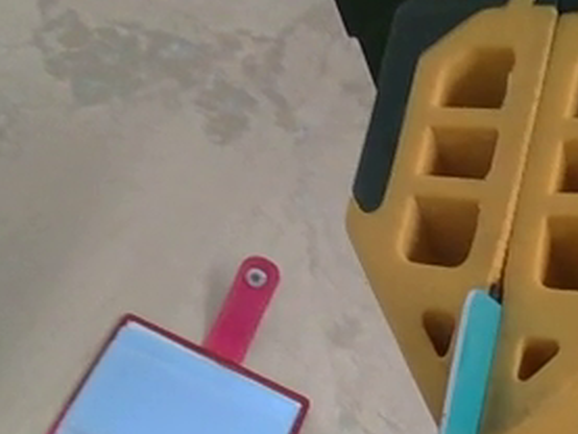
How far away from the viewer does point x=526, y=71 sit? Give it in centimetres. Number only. 11.5
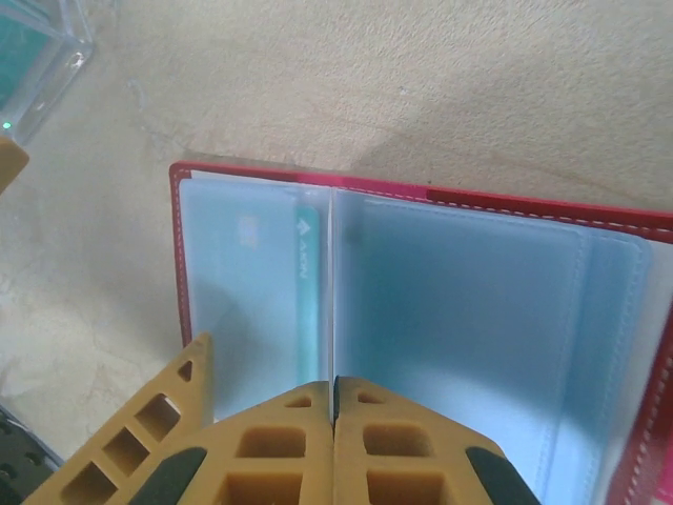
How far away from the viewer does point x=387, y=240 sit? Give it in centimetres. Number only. 11.1
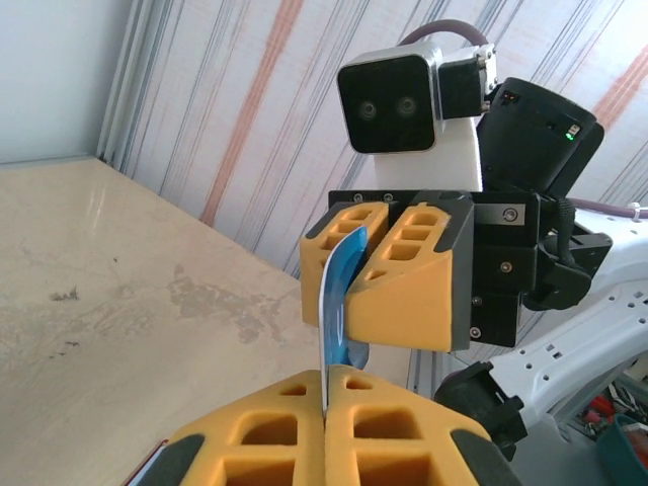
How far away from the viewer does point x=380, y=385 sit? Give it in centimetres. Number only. 8.0
